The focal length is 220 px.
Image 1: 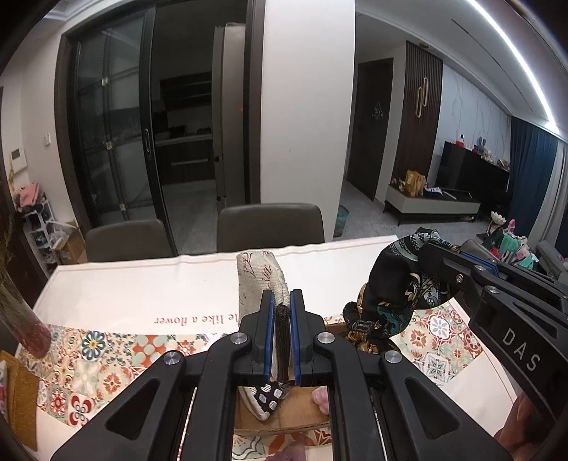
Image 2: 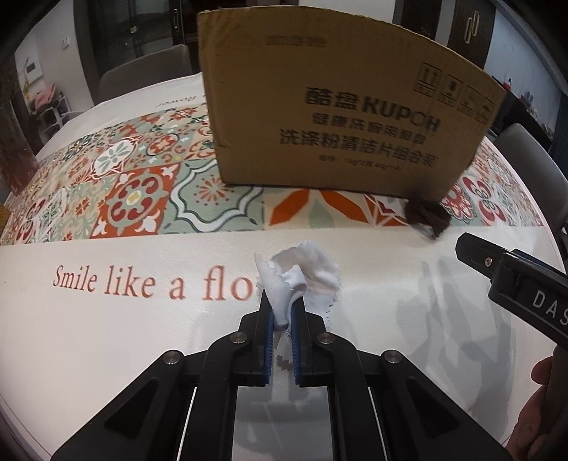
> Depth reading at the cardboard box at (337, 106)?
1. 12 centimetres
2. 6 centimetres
1.
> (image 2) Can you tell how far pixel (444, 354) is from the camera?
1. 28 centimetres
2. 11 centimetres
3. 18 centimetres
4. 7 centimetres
2.
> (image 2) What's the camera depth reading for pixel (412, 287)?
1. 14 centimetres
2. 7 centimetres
1.
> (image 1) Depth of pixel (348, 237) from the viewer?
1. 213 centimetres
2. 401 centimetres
1.
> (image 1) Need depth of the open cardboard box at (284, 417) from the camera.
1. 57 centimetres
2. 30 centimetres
2.
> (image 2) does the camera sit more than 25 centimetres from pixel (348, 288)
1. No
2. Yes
1.
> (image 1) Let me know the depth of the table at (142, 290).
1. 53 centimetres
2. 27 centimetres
1.
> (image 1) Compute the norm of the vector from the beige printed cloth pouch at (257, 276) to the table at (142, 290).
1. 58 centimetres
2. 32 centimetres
1.
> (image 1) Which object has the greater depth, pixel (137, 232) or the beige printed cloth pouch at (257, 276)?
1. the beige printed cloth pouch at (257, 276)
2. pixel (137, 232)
2.
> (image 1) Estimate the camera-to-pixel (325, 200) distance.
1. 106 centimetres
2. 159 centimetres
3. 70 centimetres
2.
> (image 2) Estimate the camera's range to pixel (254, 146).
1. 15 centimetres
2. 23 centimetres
1.
